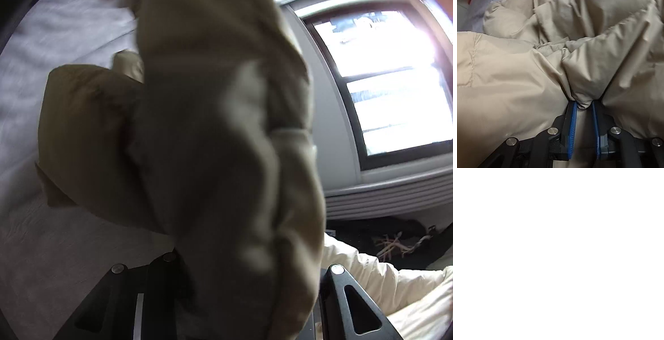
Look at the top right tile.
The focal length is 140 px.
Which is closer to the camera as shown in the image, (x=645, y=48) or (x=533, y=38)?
(x=645, y=48)

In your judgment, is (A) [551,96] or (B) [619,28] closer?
(B) [619,28]

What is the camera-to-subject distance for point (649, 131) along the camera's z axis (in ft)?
0.24

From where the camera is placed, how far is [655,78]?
7.6 cm

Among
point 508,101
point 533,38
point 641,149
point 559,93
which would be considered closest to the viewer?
point 641,149

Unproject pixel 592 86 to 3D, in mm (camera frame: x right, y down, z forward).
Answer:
(25, 2, 106)

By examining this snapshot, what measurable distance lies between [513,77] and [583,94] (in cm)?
6.0

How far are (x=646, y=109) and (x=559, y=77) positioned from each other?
0.07m

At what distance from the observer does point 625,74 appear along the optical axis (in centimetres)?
9.3

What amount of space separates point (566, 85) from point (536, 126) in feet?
0.15

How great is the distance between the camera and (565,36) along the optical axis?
0.516 ft

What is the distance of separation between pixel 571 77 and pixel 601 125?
0.153 ft

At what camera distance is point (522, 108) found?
10.3cm

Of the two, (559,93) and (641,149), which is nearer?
(641,149)

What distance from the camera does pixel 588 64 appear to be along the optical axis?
0.10m

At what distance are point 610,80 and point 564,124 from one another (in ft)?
0.16

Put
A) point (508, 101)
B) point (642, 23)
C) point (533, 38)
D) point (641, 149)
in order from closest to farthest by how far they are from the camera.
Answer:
point (641, 149), point (642, 23), point (508, 101), point (533, 38)

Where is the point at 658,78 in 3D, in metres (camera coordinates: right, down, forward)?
(0.065, -0.002, 0.074)

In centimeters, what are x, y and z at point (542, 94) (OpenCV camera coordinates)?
(-1.5, 0.8, 11.2)

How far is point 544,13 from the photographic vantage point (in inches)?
6.12

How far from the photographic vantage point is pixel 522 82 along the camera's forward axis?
0.11 meters

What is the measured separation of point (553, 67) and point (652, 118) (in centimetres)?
8.7

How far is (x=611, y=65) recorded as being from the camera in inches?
3.68
